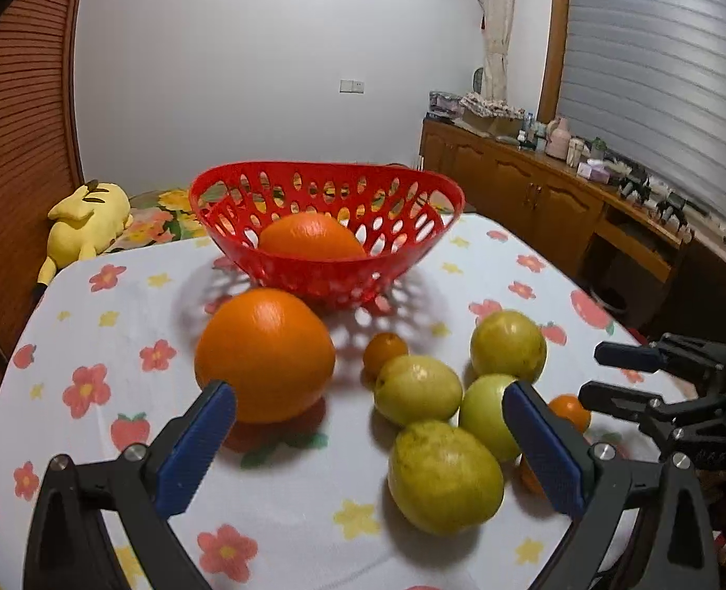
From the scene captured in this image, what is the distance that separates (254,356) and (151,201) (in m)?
1.308

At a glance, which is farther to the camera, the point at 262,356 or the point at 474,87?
the point at 474,87

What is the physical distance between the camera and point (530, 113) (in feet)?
5.364

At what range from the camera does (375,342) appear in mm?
225

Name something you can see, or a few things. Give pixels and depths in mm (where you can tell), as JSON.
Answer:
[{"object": "yellow plush toy", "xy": [89, 223]}, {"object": "white flower-and-strawberry cloth", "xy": [280, 508], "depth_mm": 150}, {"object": "large orange", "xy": [264, 354], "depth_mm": 158}, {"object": "wooden sideboard", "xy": [547, 194], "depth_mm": 1341}, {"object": "red perforated basket", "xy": [421, 189], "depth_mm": 337}]

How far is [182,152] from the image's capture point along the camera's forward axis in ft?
5.604

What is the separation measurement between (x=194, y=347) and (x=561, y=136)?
6.311 ft

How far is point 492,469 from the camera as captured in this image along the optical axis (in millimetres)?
130

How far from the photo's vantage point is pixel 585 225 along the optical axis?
1.166 meters

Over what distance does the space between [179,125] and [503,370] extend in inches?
86.18

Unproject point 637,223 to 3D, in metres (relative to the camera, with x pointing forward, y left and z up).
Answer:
(1.021, -1.228, 0.317)

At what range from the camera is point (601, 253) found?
1248mm

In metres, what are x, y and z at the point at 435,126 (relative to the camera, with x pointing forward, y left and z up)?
(2.064, -0.520, 1.224)

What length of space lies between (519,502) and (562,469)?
13.8 centimetres

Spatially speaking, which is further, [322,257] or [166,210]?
[166,210]

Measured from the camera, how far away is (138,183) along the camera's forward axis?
1686 mm

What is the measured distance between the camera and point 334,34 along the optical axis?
1.576m

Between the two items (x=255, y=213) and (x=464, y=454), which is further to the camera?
(x=255, y=213)
